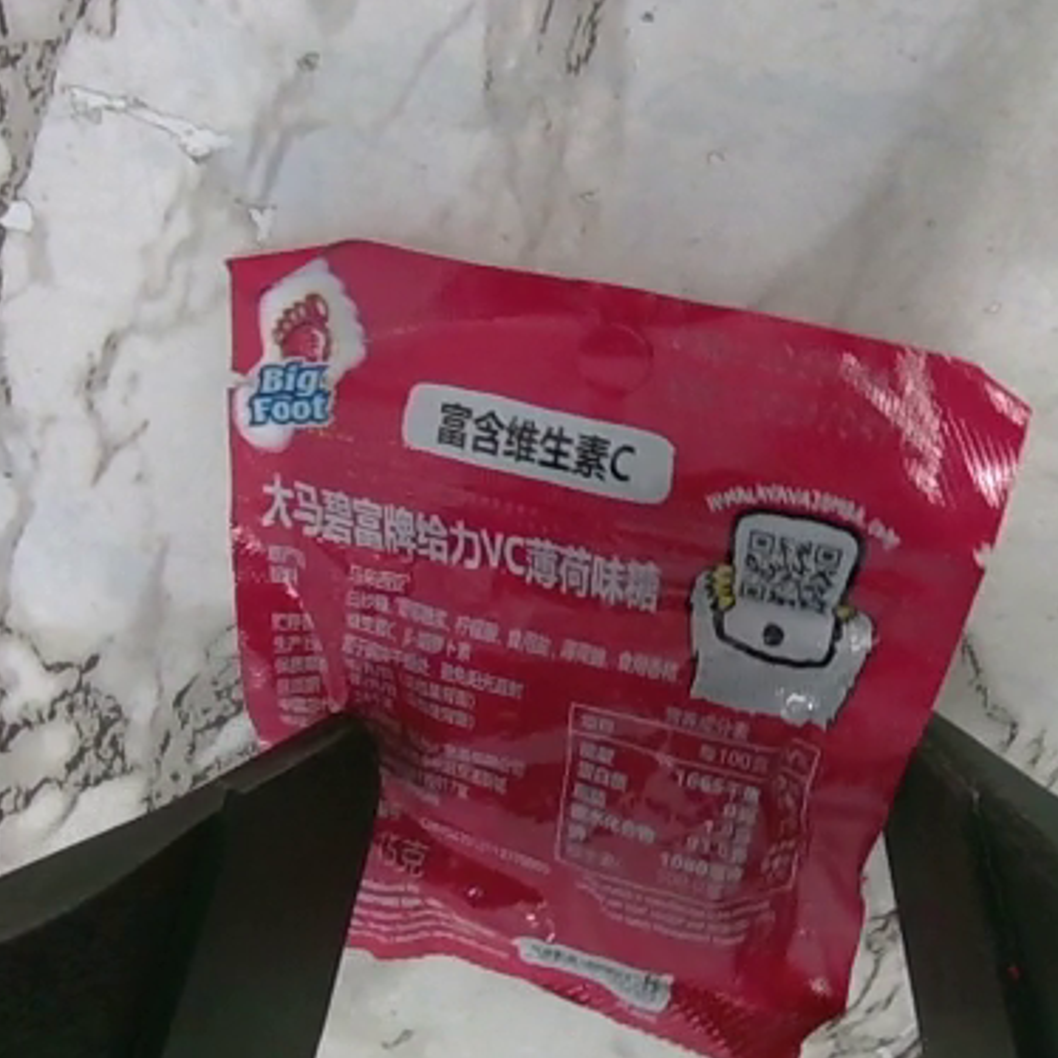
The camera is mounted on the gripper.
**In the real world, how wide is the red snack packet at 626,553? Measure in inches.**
3.2

